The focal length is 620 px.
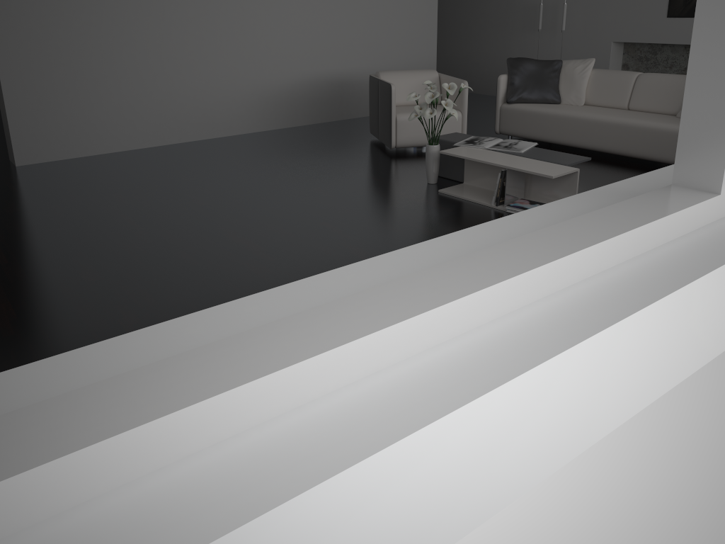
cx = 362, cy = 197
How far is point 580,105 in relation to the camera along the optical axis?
614 centimetres

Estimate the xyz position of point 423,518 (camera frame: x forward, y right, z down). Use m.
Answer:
(1.51, 0.15, 0.78)

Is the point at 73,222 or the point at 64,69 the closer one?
the point at 73,222

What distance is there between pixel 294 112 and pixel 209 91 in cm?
107

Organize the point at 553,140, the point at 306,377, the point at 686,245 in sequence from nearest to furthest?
the point at 306,377
the point at 686,245
the point at 553,140

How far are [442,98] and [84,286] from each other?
4.19 metres

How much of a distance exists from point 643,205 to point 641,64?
24.4 ft

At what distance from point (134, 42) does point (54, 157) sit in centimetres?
133

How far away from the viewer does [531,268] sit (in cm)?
101

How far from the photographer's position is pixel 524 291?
1002 mm

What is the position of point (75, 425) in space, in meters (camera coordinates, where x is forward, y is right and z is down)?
(0.64, -0.30, 0.23)

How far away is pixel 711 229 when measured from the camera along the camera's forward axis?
1.34 metres

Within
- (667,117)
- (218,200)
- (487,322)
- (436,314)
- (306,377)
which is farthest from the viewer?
(667,117)

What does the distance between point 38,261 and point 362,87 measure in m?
4.97

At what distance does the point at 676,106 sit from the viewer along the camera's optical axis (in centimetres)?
555

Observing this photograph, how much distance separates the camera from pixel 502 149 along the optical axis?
4.56 metres

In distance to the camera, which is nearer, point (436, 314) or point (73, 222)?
point (436, 314)

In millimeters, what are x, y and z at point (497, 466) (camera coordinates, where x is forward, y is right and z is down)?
(1661, 359, 717)

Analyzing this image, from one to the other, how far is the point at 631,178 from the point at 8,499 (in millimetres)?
1614

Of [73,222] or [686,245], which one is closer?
[686,245]

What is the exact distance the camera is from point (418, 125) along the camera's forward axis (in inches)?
229

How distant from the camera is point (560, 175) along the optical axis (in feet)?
12.9

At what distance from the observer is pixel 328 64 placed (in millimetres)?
7413
